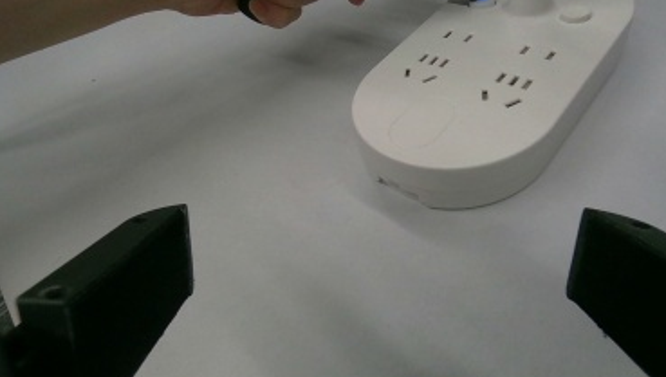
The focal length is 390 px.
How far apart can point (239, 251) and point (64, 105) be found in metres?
0.268

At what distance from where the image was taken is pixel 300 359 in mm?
163

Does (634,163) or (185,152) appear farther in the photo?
(185,152)

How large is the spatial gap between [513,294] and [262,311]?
0.108 metres

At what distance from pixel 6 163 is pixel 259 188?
0.245 metres

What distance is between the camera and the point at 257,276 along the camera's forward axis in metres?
0.192

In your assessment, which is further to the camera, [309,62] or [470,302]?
[309,62]

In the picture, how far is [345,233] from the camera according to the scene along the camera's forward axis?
193 mm

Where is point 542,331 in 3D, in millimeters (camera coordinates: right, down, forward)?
(78, 53, 144)

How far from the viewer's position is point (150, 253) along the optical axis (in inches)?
2.95

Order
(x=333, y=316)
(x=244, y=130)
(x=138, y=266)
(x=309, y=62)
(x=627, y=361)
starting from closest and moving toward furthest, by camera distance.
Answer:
(x=138, y=266), (x=627, y=361), (x=333, y=316), (x=244, y=130), (x=309, y=62)

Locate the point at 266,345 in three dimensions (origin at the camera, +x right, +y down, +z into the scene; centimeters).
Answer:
(-2.9, 6.8, 17.0)

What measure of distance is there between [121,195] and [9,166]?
0.140 m

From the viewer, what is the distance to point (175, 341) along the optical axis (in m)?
0.183

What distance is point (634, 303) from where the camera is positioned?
7.5 centimetres

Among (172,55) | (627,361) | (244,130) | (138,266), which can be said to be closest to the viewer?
(138,266)

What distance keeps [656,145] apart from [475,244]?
9.5 centimetres

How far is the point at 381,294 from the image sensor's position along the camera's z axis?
0.169 metres

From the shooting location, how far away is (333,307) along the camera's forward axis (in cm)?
17.2

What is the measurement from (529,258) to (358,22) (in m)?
0.222

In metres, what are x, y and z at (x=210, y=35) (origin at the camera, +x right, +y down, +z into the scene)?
(-0.113, -0.141, 0.359)

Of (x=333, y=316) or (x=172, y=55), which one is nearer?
(x=333, y=316)

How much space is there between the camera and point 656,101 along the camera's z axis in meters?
0.188
